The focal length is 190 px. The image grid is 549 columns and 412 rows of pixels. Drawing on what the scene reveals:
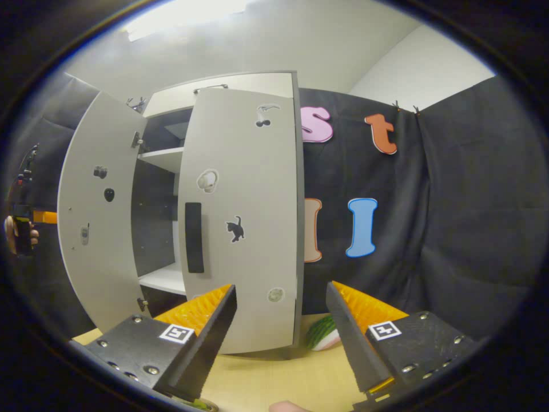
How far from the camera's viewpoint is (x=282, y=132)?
42.0 centimetres

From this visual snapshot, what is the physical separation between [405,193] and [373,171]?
0.237m

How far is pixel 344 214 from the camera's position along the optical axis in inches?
31.10

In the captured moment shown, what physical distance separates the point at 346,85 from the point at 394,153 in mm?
1883

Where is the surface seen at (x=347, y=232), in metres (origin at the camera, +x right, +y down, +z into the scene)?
(0.338, 0.136, 0.792)

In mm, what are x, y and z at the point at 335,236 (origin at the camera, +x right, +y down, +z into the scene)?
(278, 158, 790)

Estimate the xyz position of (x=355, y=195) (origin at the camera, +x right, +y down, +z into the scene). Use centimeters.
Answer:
(37.6, -5.8, 79.1)

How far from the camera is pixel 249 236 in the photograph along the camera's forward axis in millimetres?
398

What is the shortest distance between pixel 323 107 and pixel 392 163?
0.485m

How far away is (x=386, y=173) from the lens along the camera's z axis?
0.796m

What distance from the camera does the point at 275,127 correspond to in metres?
0.419

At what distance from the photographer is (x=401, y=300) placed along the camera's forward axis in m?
0.793

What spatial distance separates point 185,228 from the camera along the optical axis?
347mm

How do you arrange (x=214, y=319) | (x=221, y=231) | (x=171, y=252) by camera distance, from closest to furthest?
(x=214, y=319)
(x=221, y=231)
(x=171, y=252)

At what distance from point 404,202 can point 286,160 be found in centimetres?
74.8

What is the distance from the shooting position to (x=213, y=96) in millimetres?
363

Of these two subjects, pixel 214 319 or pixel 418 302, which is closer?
pixel 214 319

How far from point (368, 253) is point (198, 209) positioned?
80.6 centimetres

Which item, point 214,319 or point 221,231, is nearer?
point 214,319

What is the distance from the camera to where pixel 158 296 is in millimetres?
506

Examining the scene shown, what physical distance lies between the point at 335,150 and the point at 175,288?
0.892 metres

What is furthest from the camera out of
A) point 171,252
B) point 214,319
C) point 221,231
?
point 171,252

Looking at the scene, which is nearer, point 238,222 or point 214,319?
point 214,319
